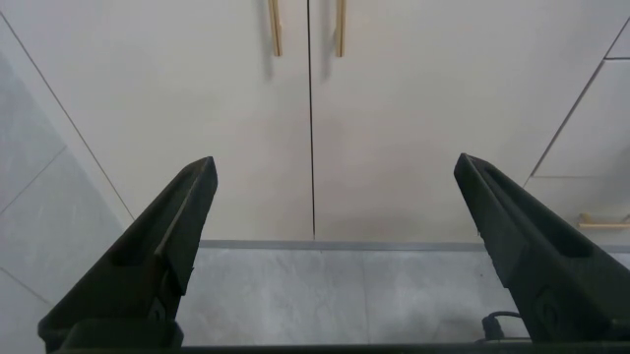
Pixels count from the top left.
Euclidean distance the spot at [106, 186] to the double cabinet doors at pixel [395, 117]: 56.8 cm
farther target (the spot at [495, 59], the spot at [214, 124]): the spot at [214, 124]
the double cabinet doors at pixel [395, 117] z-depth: 51.2 cm
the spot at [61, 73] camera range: 46.8 cm
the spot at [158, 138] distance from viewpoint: 54.6 cm
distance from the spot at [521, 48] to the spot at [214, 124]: 46.7 cm
